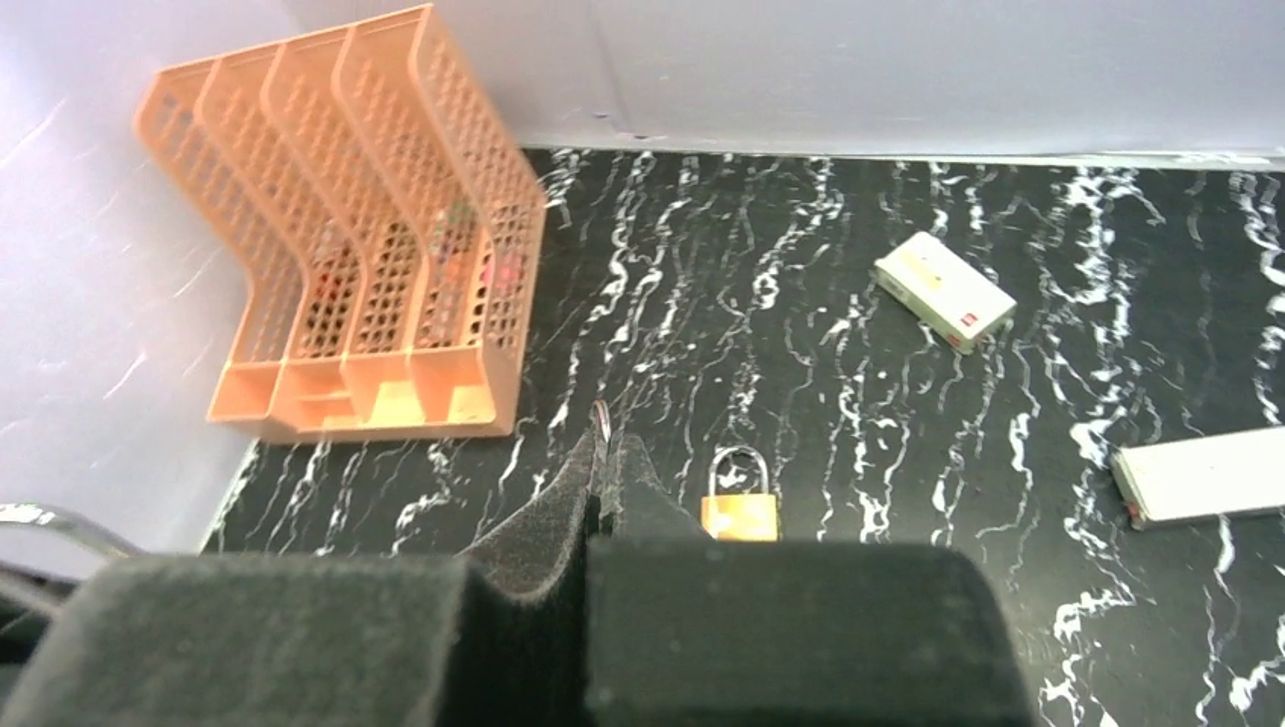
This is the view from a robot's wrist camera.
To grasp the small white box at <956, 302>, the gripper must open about sixty-five millimetres.
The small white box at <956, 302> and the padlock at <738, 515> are two hundred seventy-five millimetres apart.
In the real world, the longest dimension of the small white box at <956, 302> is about one hundred sixteen millimetres.
